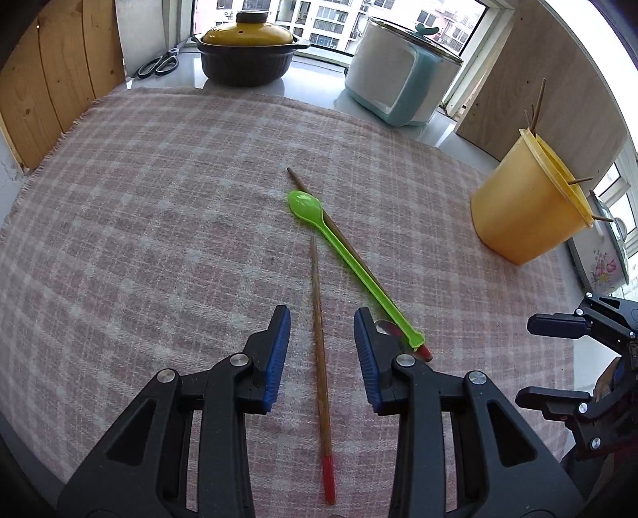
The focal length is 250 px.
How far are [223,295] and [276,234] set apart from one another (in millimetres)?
66

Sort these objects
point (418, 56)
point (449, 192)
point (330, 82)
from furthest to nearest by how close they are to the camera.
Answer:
point (330, 82) > point (449, 192) > point (418, 56)

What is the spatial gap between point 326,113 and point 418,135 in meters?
0.16

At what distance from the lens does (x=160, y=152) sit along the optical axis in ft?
0.70

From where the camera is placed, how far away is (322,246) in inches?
8.16

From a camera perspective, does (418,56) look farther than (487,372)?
Yes

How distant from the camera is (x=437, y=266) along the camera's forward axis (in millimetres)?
229

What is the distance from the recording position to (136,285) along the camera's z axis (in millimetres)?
151

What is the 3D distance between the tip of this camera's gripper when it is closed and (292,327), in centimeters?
4.9

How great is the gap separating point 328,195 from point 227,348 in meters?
0.16

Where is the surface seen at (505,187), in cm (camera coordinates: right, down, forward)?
(21.5, -7.5, 21.9)

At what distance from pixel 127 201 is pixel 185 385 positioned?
0.659 ft

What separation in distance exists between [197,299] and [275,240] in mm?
79

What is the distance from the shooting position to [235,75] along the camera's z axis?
0.28 meters

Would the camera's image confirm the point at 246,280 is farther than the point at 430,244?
No

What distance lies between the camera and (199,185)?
0.674ft

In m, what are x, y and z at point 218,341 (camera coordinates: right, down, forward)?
(-0.070, 0.062, 0.153)

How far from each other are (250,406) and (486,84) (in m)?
0.56

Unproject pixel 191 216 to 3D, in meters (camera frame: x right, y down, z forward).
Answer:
(-0.111, -0.030, 0.189)

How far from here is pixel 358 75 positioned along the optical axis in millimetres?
312

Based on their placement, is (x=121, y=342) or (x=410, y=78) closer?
(x=121, y=342)

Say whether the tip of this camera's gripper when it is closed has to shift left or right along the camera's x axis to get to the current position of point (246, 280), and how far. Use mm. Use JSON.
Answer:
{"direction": "left", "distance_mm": 55}

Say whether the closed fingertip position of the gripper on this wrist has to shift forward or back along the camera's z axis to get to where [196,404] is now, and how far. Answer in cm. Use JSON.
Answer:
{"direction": "back", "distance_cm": 6.7}

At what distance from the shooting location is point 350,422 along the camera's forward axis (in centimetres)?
14.6

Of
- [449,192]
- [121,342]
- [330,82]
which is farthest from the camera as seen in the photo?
[330,82]

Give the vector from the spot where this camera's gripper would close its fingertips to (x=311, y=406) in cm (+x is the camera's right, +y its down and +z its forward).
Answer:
(-0.6, 7.3, 1.6)

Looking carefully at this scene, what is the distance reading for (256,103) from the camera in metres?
0.29
